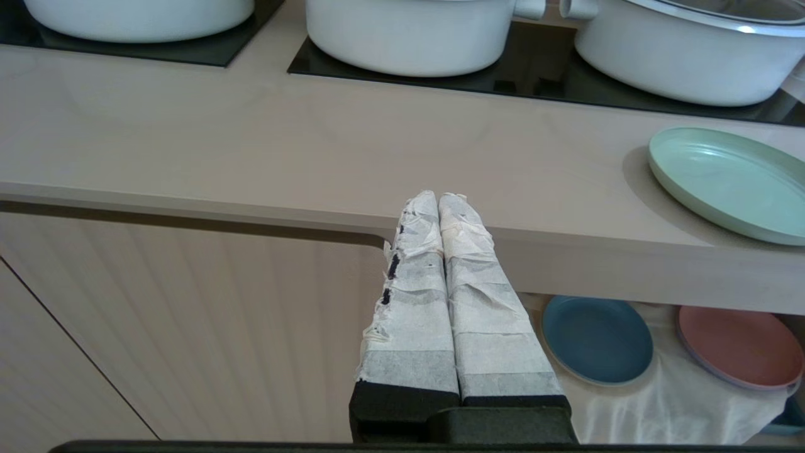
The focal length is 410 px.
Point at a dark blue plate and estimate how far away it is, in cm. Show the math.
Pixel: (597, 340)
Opposite edges: (543, 336), (653, 346)
Span in the image = √((653 − 543)² + (346 − 336)²) = 110 px
Actual span ≈ 19.4 cm
Distance = focal length × actual span / span in the image = 410 × 19.4 / 110 = 72.3 cm
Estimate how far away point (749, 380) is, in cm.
70.3
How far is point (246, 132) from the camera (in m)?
0.442
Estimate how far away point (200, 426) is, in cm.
68.5
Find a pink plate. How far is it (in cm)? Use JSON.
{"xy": [741, 346], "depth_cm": 74.4}
